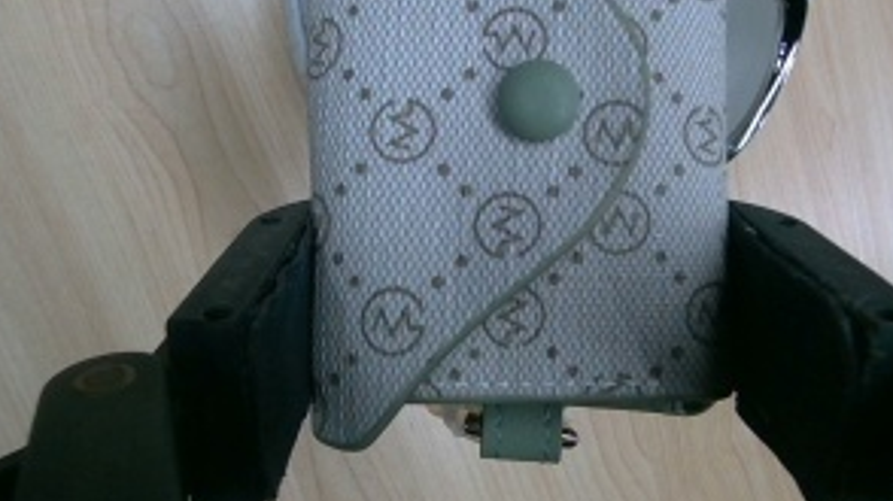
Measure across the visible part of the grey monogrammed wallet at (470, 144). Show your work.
Actual span ≈ 5.3 cm
Edges: (314, 144), (724, 144)
Span in pixels = 724 - 314 = 410 px
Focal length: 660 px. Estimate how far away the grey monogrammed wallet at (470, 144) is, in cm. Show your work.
Distance = focal length · actual span / span in pixels = 660 · 5.3 / 410 = 8.5 cm
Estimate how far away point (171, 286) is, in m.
0.22
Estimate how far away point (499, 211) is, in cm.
8.4
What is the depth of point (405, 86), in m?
0.08
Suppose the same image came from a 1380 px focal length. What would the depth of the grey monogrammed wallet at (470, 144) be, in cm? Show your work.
Distance = focal length · actual span / span in pixels = 1380 · 5.3 / 410 = 17.8 cm
